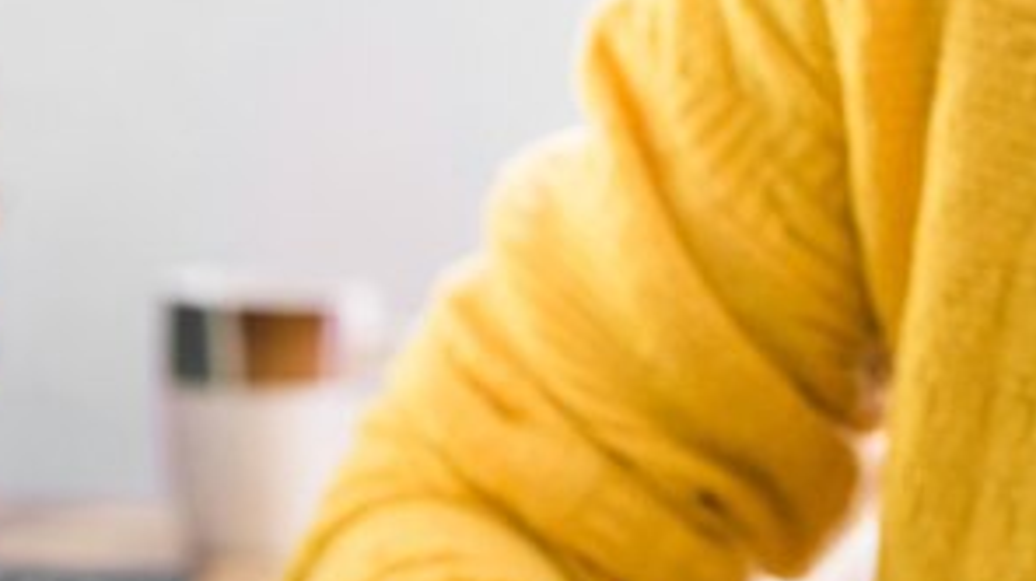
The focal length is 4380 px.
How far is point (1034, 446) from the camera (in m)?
1.19
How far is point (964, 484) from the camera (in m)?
1.20
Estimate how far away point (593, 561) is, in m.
1.28
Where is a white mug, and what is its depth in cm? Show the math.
Pixel: (260, 404)
Endpoints: (229, 554), (288, 285)
Size in pixels = √((288 − 229)² + (554 − 285)²) = 275 px
Physical size ≈ 10.5 cm
Depth = focal length × physical size ÷ size in pixels = 4380 × 10.5 ÷ 275 = 167.2 cm
